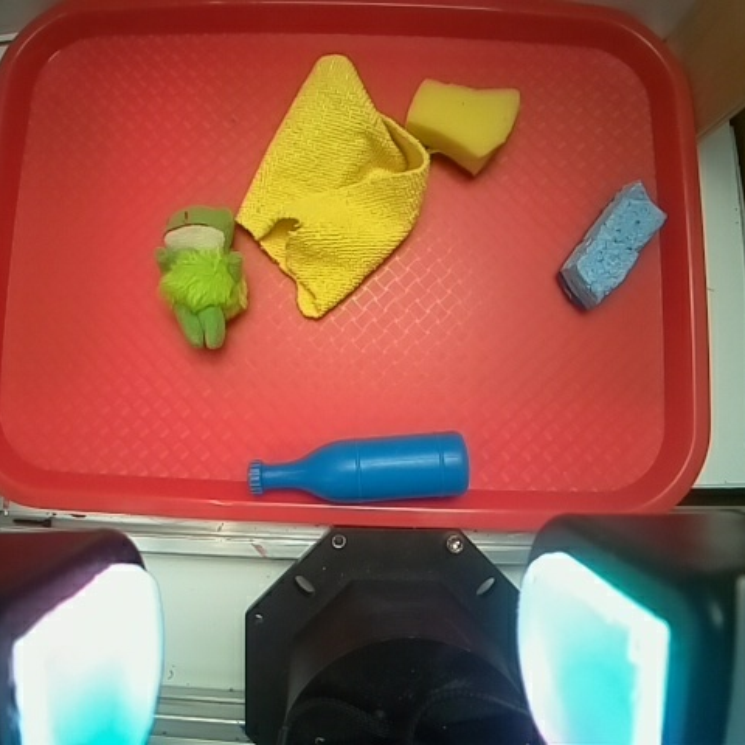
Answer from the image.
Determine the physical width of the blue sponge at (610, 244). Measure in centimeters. 3.1 centimeters
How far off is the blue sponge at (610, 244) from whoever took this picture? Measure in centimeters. 26.4 centimeters
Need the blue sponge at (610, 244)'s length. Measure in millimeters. 70 millimeters
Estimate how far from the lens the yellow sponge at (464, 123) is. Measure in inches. 10.7 inches
